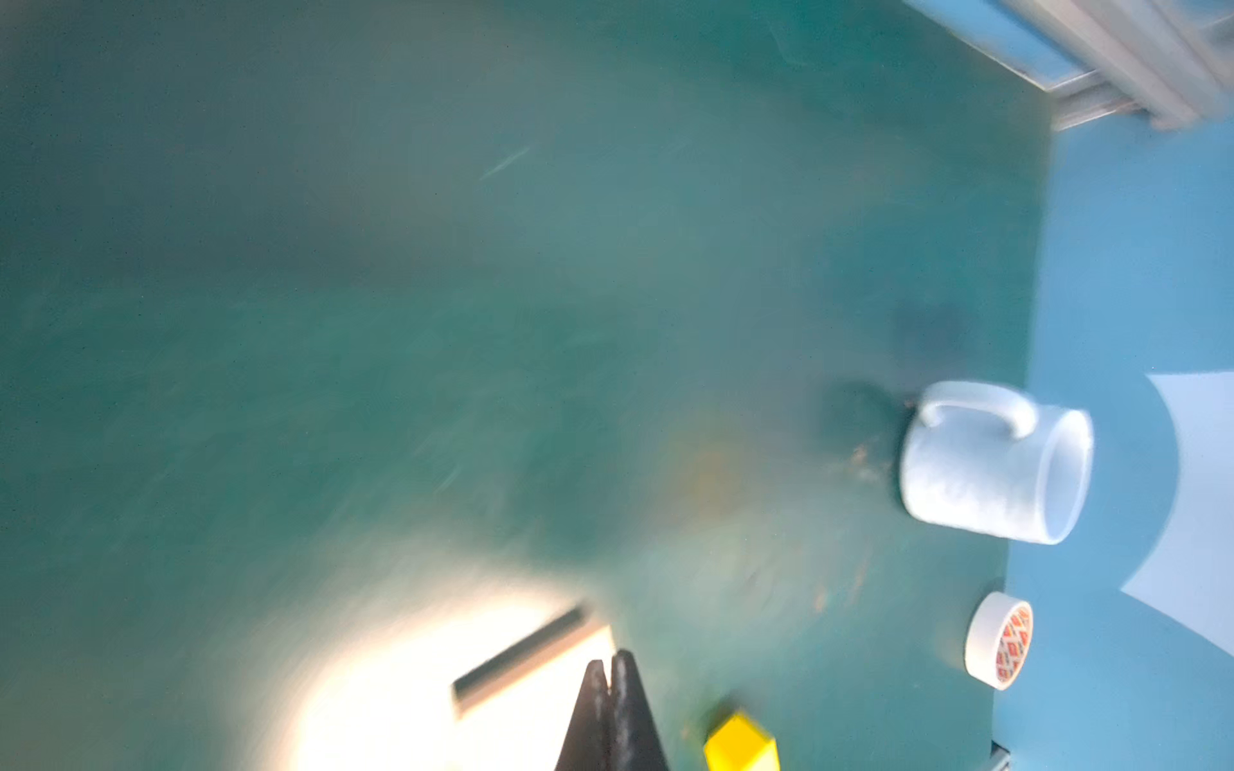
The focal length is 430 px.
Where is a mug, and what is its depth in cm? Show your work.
Position in the image: (996, 459)
Edge pixels: (982, 532), (1011, 389)
Size in pixels = √((1011 - 982)² + (532 - 389)²) = 146 px
Real size ≈ 9.7 cm
Distance from the camera = focal length · real size / size in pixels = 430 · 9.7 / 146 = 28.6 cm
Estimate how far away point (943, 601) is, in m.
0.425
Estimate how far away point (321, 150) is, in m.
0.149
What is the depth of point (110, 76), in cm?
12.4
